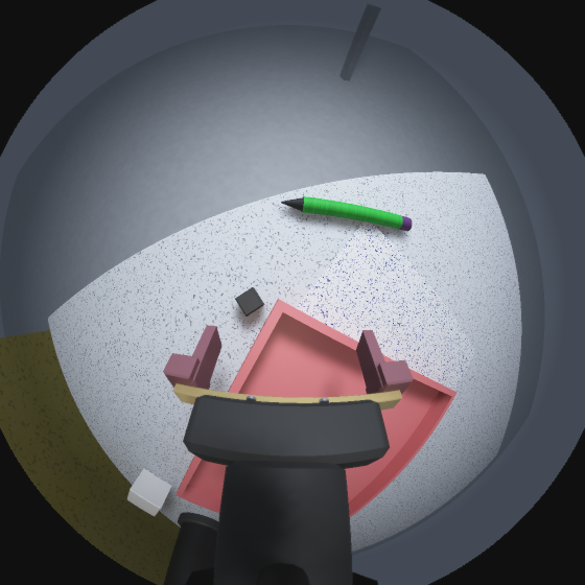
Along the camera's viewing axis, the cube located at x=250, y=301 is 0.164 metres out.
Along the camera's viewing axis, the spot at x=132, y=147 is 0.932 metres out.
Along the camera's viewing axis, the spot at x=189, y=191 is 0.991 metres out.
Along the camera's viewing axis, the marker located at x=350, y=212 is 0.178 metres out.
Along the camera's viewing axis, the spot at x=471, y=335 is 0.212 metres out.
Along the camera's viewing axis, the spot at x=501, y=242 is 0.228 metres out.
